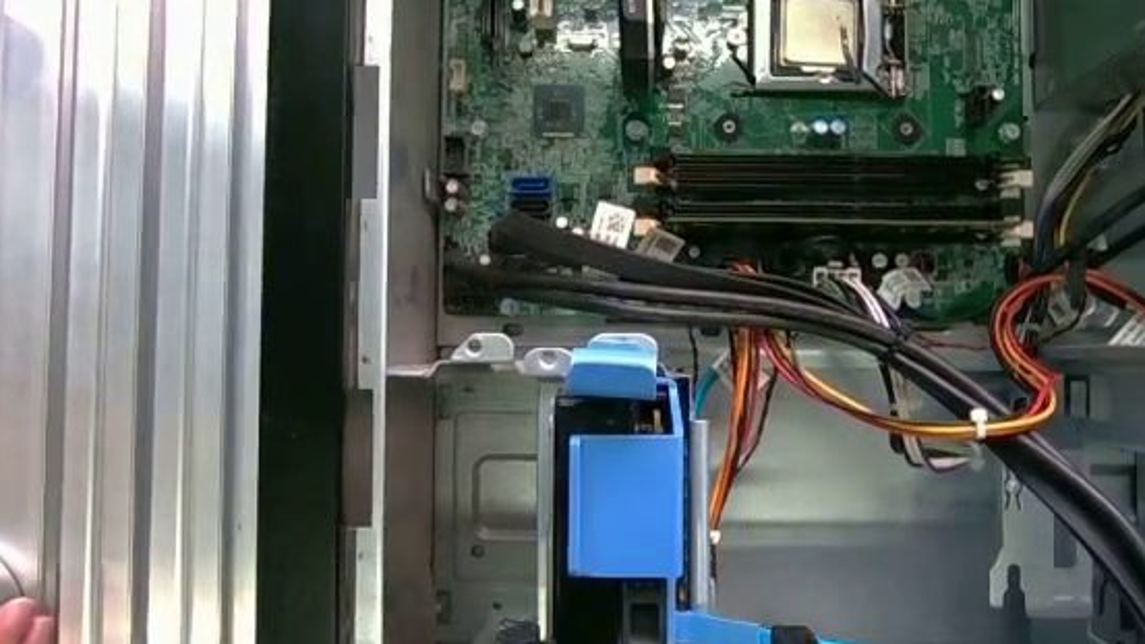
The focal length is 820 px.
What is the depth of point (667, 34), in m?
0.35
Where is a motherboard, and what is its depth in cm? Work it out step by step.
Position in the image: (736, 40)
Opposite edges: (446, 68), (1021, 68)
Apparent size = 1021 - 446 = 575 px
Actual size ~ 24.5 cm
Depth = focal length * actual size / apparent size = 820 * 24.5 / 575 = 34.9 cm
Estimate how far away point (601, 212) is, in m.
0.28
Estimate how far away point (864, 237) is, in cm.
32.1
